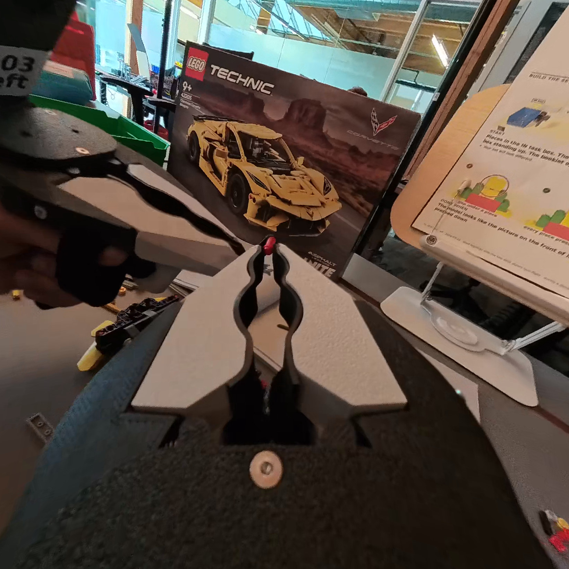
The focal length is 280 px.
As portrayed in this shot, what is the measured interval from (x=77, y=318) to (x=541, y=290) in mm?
475

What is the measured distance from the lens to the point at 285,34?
4200 mm

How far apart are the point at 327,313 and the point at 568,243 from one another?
15.25 inches

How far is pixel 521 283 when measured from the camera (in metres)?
0.327

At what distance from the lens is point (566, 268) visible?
0.325m

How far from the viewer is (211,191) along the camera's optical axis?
495 millimetres

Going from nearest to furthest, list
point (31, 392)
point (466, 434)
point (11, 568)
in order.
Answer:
point (11, 568), point (466, 434), point (31, 392)

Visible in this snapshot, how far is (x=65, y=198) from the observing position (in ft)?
0.376

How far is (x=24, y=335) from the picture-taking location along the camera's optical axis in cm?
21.7

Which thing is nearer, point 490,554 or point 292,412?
point 490,554

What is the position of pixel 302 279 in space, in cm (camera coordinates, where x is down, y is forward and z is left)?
(-0.2, 10.7, -0.6)

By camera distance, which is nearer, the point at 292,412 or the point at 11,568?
the point at 11,568

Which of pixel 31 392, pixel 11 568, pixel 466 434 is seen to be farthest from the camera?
pixel 31 392

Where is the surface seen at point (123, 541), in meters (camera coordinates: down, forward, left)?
(0.038, 0.041, 0.024)

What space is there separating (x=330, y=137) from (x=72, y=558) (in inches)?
17.28

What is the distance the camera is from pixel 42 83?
33.68 inches

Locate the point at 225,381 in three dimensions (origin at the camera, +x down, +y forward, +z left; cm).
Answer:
(2.4, 6.9, 1.5)

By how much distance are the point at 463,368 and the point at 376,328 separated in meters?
0.395

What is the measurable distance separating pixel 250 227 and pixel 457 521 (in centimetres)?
47.1

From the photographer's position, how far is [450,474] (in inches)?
2.17

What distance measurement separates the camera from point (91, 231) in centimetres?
12.0

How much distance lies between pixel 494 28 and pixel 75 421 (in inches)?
110.94

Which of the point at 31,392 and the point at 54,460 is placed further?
the point at 31,392
